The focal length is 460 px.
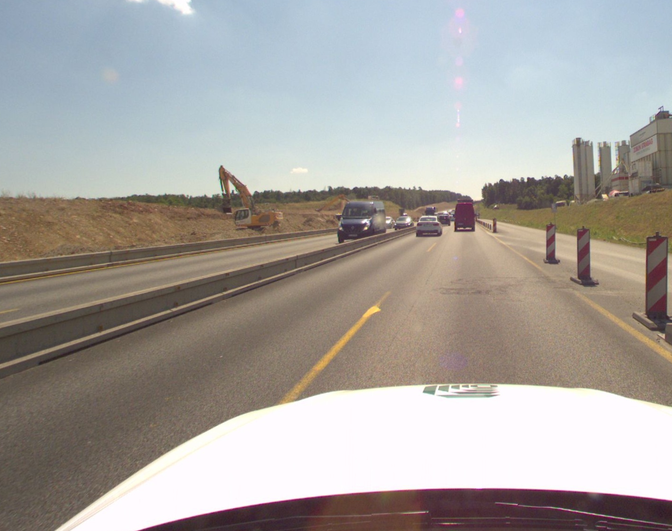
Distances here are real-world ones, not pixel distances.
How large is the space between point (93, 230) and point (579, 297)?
5478cm

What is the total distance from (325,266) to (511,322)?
9.10 meters

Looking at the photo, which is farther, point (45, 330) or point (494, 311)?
point (494, 311)

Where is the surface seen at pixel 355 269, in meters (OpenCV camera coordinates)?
(0.66, 0.10, 13.58)

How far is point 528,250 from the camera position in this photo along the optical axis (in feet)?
58.1

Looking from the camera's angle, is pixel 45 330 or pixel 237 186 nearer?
pixel 45 330

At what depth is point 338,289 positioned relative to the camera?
33.0 feet

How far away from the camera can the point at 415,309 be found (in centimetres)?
745

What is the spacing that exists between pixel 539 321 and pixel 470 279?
14.7ft

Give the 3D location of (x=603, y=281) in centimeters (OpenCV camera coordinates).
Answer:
(587, 44, 909)

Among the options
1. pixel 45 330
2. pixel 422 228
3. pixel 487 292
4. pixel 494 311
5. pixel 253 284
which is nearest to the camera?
pixel 45 330

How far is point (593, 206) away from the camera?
44.5 meters

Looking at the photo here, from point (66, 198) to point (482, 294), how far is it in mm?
58757

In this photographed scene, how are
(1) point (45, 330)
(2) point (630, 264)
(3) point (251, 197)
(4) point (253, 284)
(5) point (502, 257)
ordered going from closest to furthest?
(1) point (45, 330)
(4) point (253, 284)
(2) point (630, 264)
(5) point (502, 257)
(3) point (251, 197)

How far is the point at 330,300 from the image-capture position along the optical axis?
8.73 meters

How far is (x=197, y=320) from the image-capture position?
7.74 meters

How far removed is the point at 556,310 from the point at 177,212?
2785 inches

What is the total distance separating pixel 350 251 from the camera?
18.9m

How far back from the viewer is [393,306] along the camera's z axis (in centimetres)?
791

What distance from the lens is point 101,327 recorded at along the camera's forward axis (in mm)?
6798

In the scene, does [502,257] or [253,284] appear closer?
[253,284]

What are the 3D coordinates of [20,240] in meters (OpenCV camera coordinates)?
(-24.94, -2.41, 45.95)

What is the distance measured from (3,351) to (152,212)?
6555 centimetres
